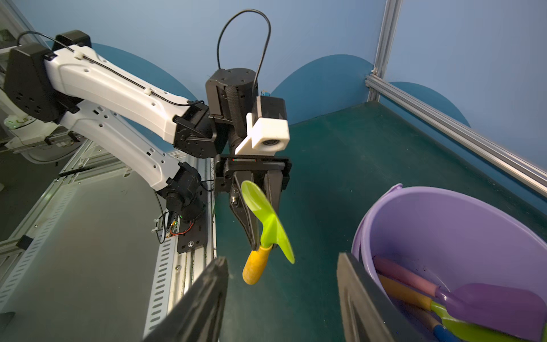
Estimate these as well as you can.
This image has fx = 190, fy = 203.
> Do we move right or left to line up with the lilac bucket located at (437, 230)?
right
> Would you say the purple trowel located at (477, 297) is less than 30 in from the gripper's fingertips? Yes or no?
yes
> How far does the hand need to go straight ahead to be even with the lilac bucket located at (437, 230) (inches)? Just the number.
6.7
